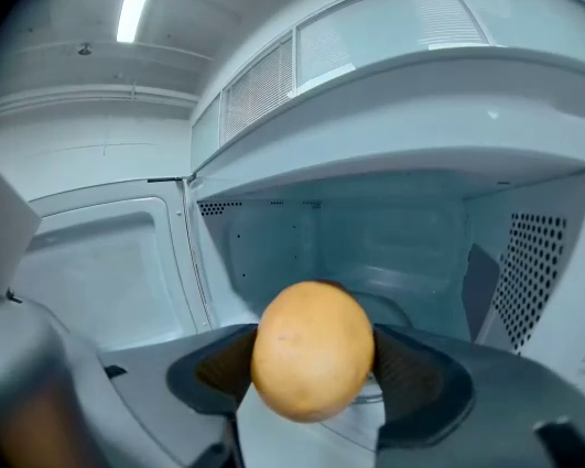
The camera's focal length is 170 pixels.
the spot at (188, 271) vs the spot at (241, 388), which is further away spot at (188, 271)
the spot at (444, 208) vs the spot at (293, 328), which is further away spot at (444, 208)
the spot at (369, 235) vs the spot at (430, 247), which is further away spot at (369, 235)
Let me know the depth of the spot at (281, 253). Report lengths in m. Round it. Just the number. 0.32
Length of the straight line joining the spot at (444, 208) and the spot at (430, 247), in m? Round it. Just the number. 0.07
